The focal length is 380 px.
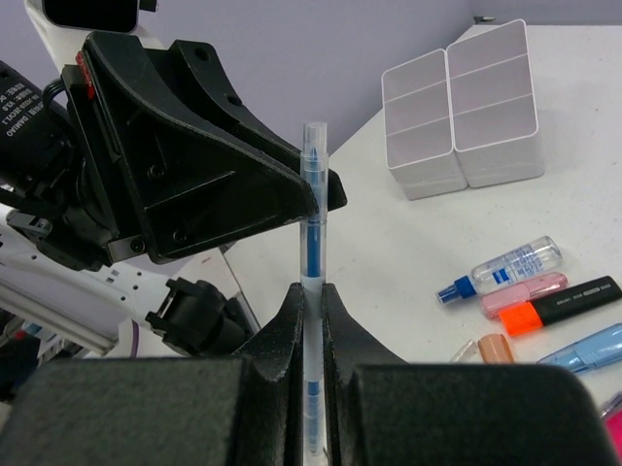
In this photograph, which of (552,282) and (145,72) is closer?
(145,72)

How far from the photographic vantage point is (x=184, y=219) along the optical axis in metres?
0.162

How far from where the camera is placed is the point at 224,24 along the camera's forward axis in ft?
2.065

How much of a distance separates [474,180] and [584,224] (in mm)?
141

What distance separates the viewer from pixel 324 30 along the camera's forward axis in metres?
0.706

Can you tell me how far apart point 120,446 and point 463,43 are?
58.7cm

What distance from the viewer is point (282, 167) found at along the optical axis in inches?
5.19

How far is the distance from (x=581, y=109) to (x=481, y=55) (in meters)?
0.154

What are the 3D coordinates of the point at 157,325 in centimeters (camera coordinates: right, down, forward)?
(-19.2, 10.4, 45.4)

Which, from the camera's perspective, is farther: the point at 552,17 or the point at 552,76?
the point at 552,17

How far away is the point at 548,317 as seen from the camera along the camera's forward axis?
1.176ft

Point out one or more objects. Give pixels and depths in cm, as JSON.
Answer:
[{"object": "orange-and-black highlighter", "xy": [559, 306], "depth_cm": 35.7}, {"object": "tray", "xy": [466, 108], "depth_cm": 49.0}, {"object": "pink highlighter", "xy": [525, 292], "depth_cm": 38.5}, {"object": "small blue-capped bottle", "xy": [501, 265], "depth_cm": 39.8}]

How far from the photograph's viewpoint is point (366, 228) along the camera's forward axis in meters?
0.587

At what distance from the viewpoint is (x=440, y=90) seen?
516 mm

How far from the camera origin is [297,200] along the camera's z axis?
128 mm

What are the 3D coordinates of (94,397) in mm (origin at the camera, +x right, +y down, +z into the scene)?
(-19, 13, 32)

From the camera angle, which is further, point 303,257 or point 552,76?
point 552,76

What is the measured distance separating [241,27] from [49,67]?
296mm
